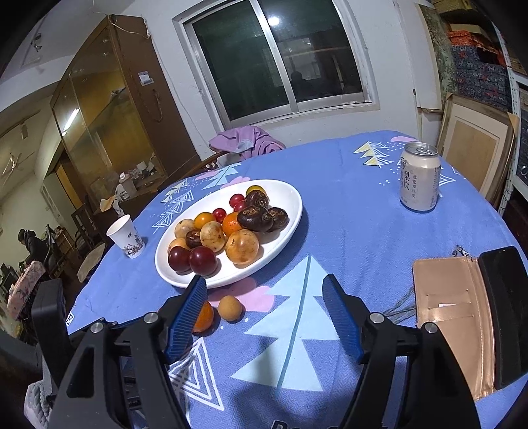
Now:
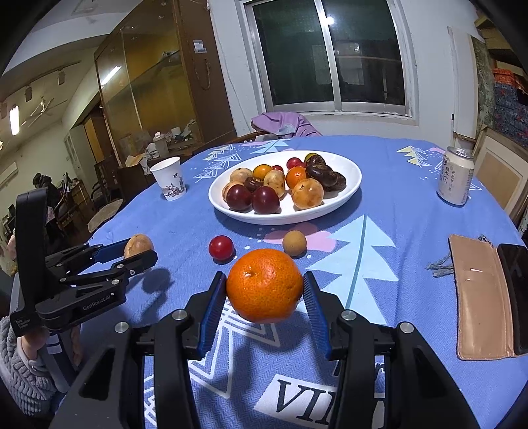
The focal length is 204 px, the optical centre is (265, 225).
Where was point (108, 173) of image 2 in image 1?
[86, 220]
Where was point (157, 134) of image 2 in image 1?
[122, 175]
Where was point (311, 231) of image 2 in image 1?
[249, 288]
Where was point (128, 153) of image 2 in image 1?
[100, 197]
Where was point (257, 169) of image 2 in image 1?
[198, 218]
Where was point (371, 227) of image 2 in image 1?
[314, 271]
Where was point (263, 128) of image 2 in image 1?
[222, 149]
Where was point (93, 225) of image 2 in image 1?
[82, 275]
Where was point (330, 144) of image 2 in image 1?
[278, 163]
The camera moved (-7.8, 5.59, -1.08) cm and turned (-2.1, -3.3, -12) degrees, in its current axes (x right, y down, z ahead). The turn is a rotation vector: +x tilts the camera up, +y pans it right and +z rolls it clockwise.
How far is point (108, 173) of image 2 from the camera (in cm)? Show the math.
In image 1: (86, 220)
Lens distortion: too large to triangulate
Estimated depth ≈ 146.9 cm
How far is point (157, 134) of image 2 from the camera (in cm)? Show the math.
In image 1: (122, 175)
Lens distortion: too large to triangulate
Estimated depth ≈ 117.0 cm
